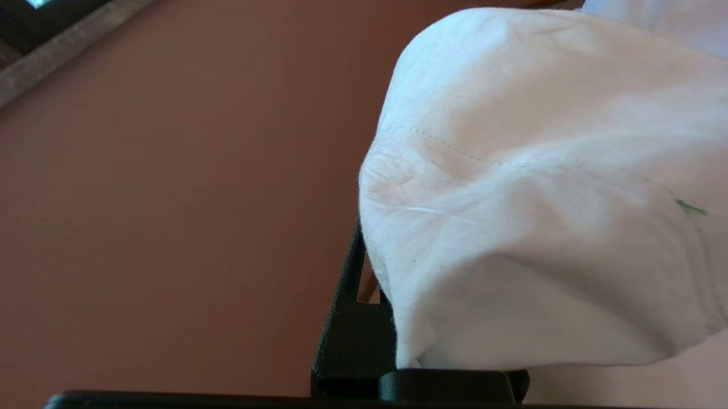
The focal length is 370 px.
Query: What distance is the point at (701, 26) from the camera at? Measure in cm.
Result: 45.4
